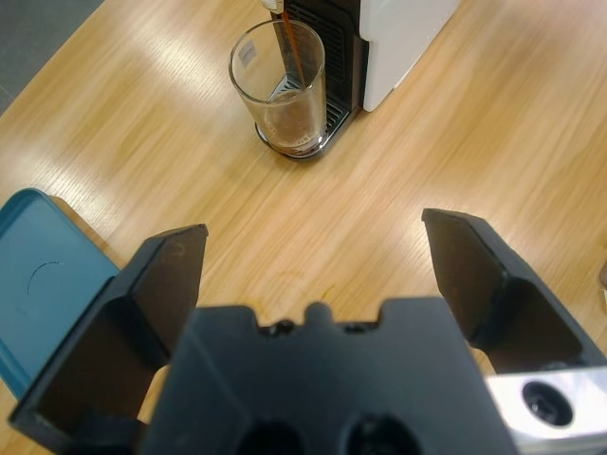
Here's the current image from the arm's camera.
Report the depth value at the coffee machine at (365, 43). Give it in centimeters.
21.8 cm
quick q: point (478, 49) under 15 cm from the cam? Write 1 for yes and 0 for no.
0
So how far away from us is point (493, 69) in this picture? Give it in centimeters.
30.7 cm
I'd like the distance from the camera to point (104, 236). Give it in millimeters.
319 mm
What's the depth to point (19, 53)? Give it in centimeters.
137.6 cm
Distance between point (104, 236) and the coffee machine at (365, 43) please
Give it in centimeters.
32.9 cm
